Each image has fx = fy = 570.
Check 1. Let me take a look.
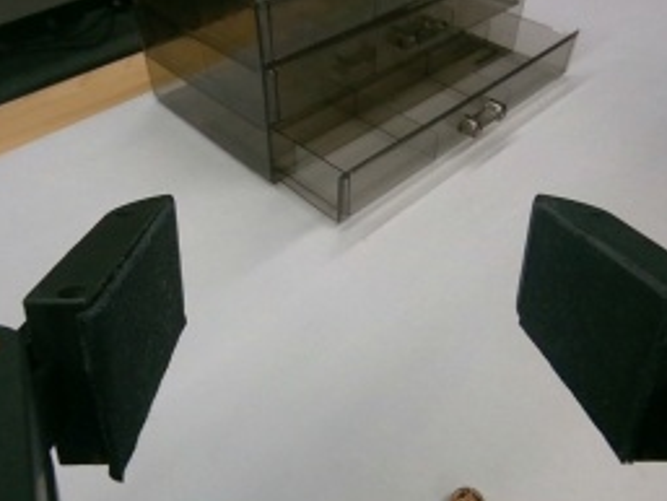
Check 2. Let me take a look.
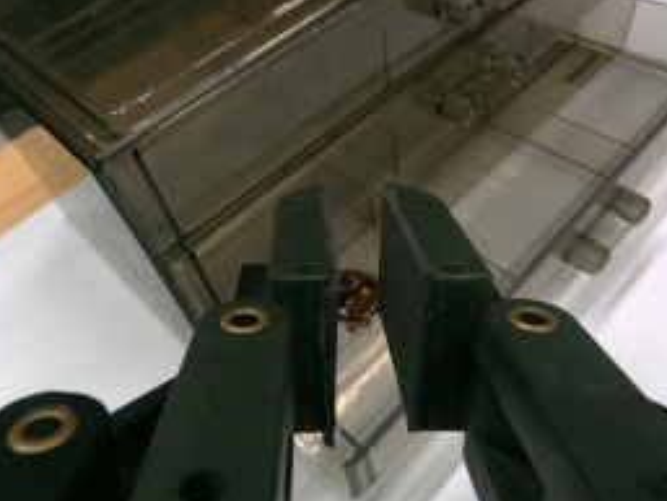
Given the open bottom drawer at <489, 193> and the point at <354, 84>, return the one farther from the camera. The open bottom drawer at <489, 193>
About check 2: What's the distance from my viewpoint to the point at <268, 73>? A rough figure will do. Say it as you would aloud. One hundred twenty-seven millimetres
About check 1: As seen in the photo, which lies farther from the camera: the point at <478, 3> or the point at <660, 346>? The point at <478, 3>
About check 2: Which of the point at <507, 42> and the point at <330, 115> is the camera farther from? The point at <507, 42>
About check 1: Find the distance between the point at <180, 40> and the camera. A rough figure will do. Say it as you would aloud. Three hundred twenty-four millimetres
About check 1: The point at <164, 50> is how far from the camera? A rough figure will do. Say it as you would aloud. Three hundred forty-three millimetres
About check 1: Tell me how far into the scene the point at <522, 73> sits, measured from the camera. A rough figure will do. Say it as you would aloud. Three hundred fifty-nine millimetres
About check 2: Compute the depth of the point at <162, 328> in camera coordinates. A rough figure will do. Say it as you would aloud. Two hundred seven millimetres
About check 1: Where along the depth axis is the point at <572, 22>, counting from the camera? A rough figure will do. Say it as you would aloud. Four hundred seventy-five millimetres
